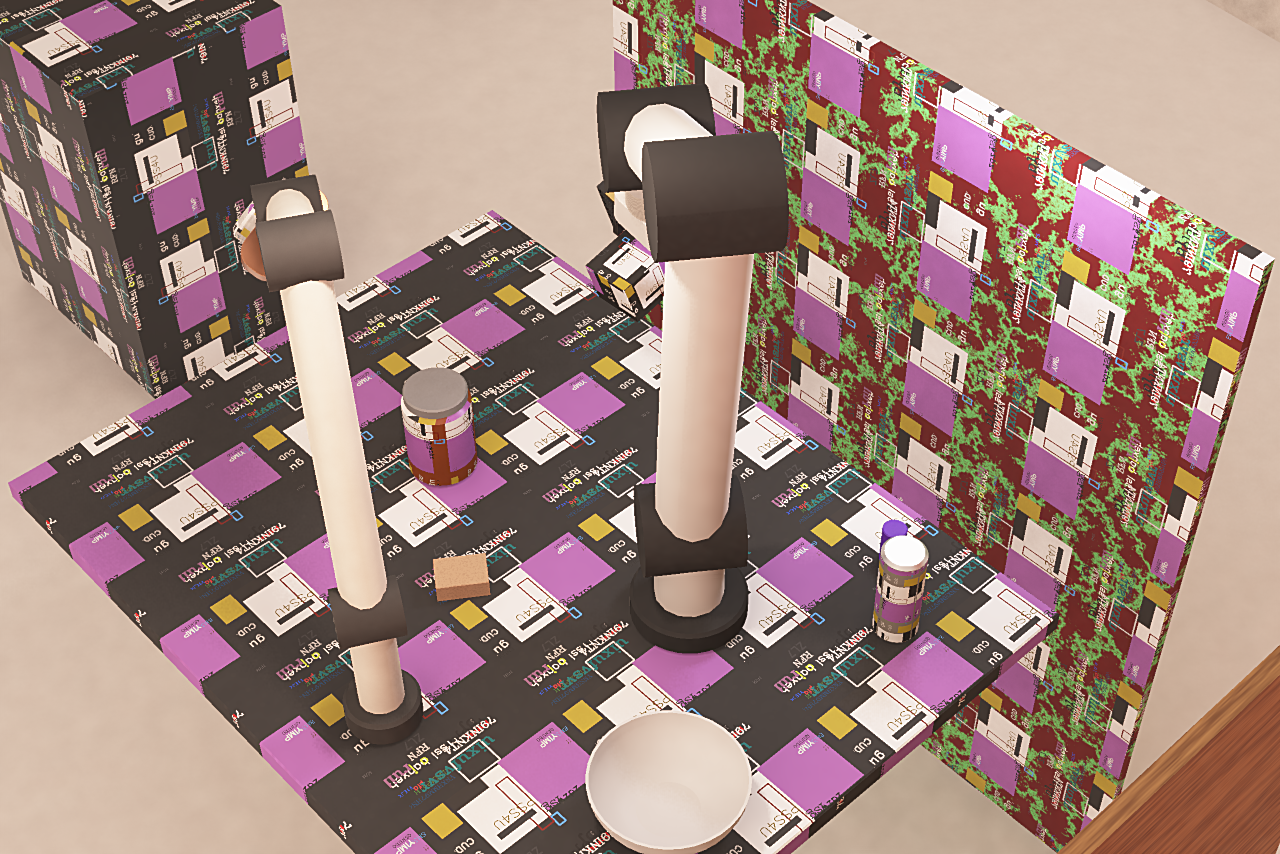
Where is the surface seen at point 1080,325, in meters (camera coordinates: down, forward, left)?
(-0.124, 2.383, -0.539)

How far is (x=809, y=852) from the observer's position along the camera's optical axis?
302.5 centimetres

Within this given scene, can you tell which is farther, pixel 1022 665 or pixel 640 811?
pixel 1022 665

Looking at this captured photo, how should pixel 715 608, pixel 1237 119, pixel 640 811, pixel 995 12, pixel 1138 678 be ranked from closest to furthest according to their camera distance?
pixel 640 811 → pixel 715 608 → pixel 1138 678 → pixel 1237 119 → pixel 995 12

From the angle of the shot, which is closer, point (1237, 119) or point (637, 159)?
point (637, 159)

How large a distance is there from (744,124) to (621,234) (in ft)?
1.36

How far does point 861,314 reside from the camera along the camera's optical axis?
106.57 inches

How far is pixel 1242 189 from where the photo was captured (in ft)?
13.71

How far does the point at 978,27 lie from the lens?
4.62 meters

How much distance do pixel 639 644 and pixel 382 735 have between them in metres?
0.32

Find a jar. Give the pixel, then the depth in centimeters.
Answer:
(439,426), 235.1 centimeters

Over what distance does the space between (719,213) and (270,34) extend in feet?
6.59

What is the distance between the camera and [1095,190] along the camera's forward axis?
88.59 inches

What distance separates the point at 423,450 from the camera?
238.4 cm

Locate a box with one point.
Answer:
(461, 577)

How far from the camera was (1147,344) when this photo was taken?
2.31 metres

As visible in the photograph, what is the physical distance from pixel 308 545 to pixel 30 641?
3.890 feet

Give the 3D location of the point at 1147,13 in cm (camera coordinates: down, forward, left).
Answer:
(-98.9, 465.9, -121.4)

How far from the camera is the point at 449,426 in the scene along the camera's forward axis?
92.76 inches
